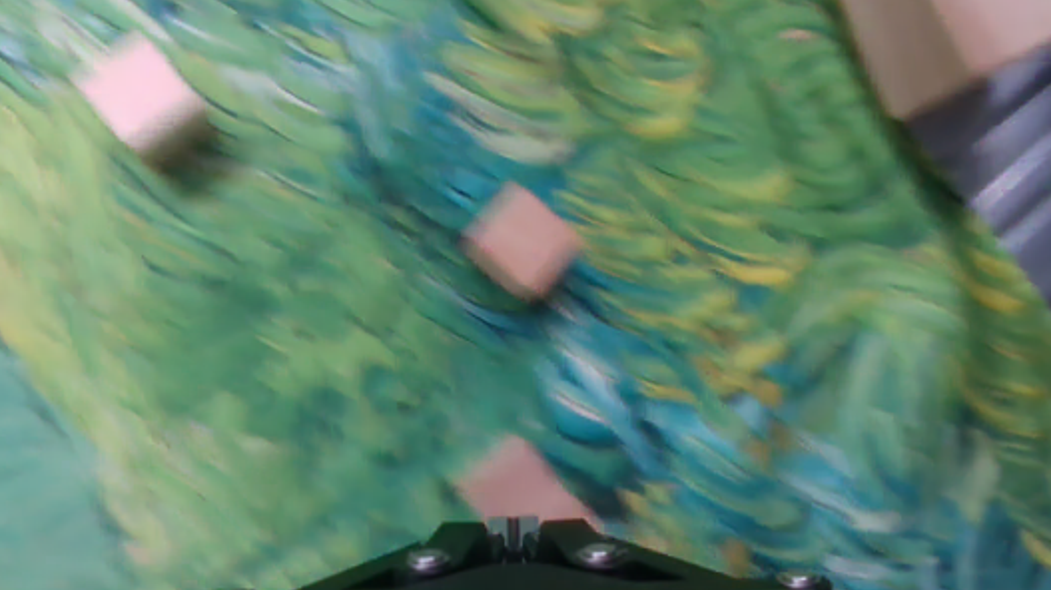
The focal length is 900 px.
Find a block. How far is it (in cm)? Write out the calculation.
Position in the image: (521, 244)
Edge pixels: (495, 278), (549, 211)
Apparent span = sqrt((549 - 495)^2 + (278 - 211)^2) = 86 px
Physical span: about 3.3 cm
Distance from the camera = focal length * physical span / apparent span = 900 * 3.3 / 86 = 34.5 cm
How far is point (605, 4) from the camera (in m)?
0.38
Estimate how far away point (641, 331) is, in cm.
37.1
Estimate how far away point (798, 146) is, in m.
0.39
